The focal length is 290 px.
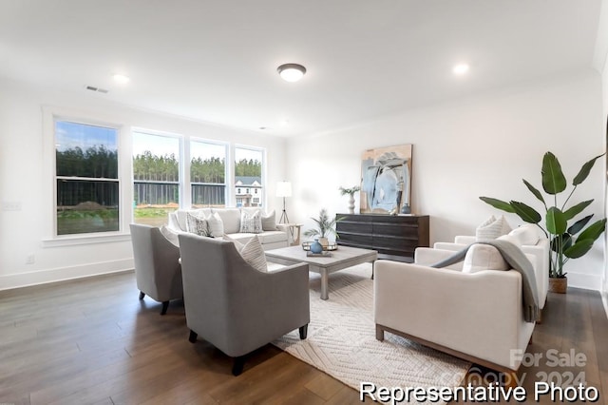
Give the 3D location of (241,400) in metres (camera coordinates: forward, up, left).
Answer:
(1.62, -1.10, 0.35)

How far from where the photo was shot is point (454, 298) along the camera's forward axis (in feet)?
6.05

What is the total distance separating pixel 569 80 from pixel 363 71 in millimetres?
2680

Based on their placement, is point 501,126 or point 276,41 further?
point 501,126

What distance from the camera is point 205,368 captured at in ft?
6.33

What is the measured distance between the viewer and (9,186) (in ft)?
12.5

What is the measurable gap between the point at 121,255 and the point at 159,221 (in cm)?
87

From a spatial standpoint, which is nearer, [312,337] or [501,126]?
[312,337]

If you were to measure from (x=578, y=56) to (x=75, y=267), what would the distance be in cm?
699

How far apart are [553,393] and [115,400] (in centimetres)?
251

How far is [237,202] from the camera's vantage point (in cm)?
653

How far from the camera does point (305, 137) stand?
23.0 feet

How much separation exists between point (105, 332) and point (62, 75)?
3258mm

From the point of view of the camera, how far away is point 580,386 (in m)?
1.73

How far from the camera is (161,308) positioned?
2.99 metres

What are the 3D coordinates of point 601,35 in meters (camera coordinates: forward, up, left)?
(2.78, 1.60, -2.86)

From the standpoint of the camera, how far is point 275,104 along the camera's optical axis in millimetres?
4754

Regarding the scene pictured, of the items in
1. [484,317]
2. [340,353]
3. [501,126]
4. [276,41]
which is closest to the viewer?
[484,317]

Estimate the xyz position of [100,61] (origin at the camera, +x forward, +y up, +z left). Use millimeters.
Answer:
(3268, 1589, 2296)

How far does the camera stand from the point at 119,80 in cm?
378

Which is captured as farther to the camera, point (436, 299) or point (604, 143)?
point (604, 143)

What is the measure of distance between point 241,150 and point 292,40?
4.06 m

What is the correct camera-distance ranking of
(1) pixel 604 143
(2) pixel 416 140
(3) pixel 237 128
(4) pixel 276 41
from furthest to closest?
(3) pixel 237 128, (2) pixel 416 140, (1) pixel 604 143, (4) pixel 276 41
